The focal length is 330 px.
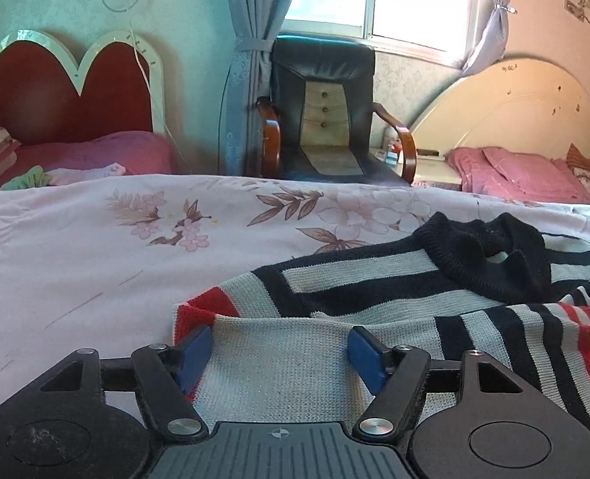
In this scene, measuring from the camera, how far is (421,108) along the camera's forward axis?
148.9 cm

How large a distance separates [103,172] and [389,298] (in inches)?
41.02

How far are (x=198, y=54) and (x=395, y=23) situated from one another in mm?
924

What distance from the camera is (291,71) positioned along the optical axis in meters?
1.204

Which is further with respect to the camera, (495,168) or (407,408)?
(495,168)

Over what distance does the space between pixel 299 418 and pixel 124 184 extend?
10.28 inches

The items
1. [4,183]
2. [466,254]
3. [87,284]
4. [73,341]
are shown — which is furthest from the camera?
[4,183]

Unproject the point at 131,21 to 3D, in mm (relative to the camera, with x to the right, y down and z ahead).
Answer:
(-680, -949, 1044)

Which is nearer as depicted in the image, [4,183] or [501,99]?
[4,183]

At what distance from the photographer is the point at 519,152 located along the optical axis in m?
1.587

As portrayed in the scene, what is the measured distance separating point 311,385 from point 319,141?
131.8 centimetres

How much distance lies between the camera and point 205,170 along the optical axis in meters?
1.493

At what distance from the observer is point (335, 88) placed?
1268mm

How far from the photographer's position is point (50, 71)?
100.7 centimetres

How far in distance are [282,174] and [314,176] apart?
0.112 meters

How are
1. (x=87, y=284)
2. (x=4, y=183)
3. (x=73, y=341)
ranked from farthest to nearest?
(x=4, y=183) > (x=87, y=284) > (x=73, y=341)

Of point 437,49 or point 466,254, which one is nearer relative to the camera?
point 466,254

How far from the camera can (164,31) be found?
111.1cm

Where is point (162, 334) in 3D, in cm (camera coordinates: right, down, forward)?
(-6.9, 4.9, 15.7)

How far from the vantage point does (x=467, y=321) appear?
176mm

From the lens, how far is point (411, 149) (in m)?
1.134

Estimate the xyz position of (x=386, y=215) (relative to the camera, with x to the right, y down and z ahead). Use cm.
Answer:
(7.8, -2.1, 27.3)

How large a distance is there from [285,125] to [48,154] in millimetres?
1030
